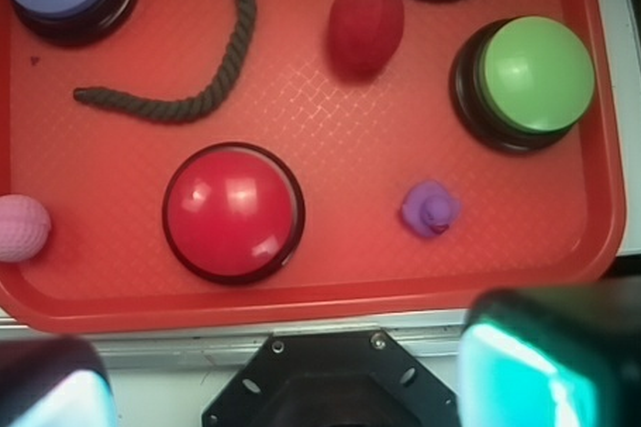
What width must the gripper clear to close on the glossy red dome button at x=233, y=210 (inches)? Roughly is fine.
I'd estimate 3 inches.
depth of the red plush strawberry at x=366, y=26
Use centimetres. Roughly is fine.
About 26 centimetres from the camera.
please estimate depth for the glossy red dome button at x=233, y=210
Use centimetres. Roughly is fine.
It's 25 centimetres away.
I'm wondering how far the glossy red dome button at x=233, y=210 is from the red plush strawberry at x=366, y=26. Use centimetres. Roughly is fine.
That's roughly 13 centimetres.
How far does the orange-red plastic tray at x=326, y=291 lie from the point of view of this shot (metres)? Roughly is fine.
Roughly 0.28 metres from the viewpoint.
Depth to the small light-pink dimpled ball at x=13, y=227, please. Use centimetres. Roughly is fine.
I'd say 25 centimetres.
